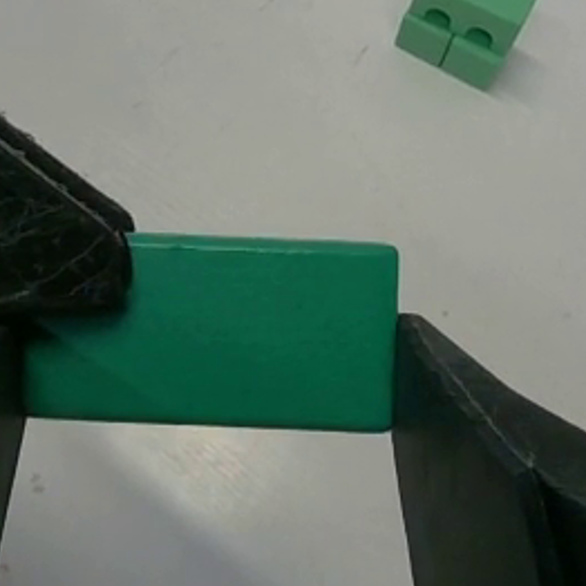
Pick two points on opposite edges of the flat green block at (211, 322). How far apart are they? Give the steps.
Actual size: about 2.9 cm
Edges: (207, 424), (215, 238)
Size in pixels = sqrt((215 - 207)^2 + (424 - 238)^2) = 186 px
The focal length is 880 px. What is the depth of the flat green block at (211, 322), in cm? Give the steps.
Distance = focal length * actual size / size in pixels = 880 * 2.9 / 186 = 13.7 cm
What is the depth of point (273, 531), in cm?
42.0
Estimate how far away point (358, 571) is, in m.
0.414
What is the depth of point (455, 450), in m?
0.100
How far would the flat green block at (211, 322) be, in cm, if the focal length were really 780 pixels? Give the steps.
Distance = focal length * actual size / size in pixels = 780 * 2.9 / 186 = 12.2 cm
